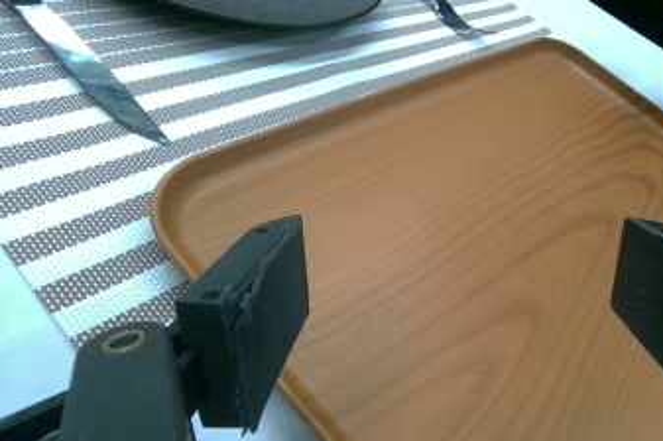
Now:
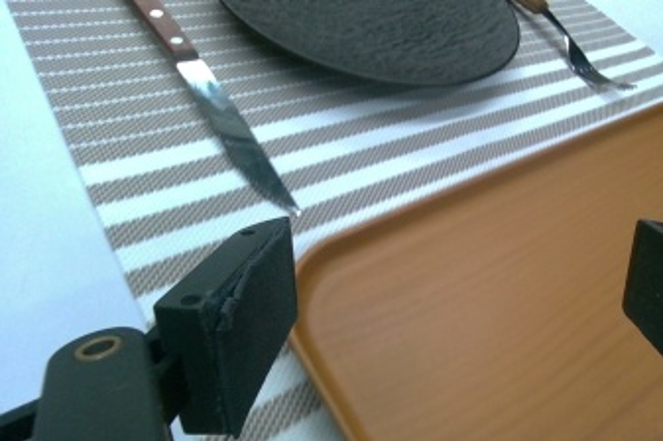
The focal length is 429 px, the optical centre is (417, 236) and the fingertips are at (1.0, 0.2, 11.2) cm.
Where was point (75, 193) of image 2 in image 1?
out of view
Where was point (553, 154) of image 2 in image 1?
[421, 87]
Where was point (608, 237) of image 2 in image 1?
[474, 153]
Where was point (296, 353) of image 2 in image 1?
[172, 257]
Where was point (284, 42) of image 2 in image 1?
out of view
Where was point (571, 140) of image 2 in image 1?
[436, 75]
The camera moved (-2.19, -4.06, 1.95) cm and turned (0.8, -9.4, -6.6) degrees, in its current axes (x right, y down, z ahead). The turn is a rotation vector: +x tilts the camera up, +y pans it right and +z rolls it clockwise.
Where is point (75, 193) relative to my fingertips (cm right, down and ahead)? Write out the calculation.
Match in image 1: out of view, so can't triangulate
Depth ~ 17.1 cm
Right of the camera ~ -13.8 cm
Down from the camera ~ -1.7 cm
From the fingertips = (right, down, depth) - fingertips = (-13.8, -1.7, 17.1) - (1.0, 0.2, 11.2) = (-14.8, -1.9, 5.9) cm
Would the fingertips close on that exact spot? no
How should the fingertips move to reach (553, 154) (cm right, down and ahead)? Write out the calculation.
Match in image 1: (421, 87)
Lens distortion: small
Corrected for the turn = (421, 87) rotated by (-0.8, 9.4, 6.6) degrees = (509, 97)
Parallax in y = 97 - 154 = -57 px
Pixels from centre = 97 - 236 = -139 px
Depth = (focal length * move down - pixels from centre * move ahead) / parallax = (429 * (-4.06) - (-139) * 1.95) / (-57) = (-1741.74 - (-271.05)) / (-57) = -1470.69 / (-57) = 25.8 cm
Right of the camera = (x - centre x) * depth / focal length = (553 - 417) * 25.8 / 429 = 8.2 cm
Down from the camera = (y - centre y) * depth / focal length = (154 - 236) * 25.8 / 429 = -4.9 cm
From the fingertips = (right, down, depth) - fingertips = (8.2, -4.9, 25.8) - (1.0, 0.2, 11.2) = (7.2, -5.1, 14.6) cm
Would the fingertips close on that exact spot? no
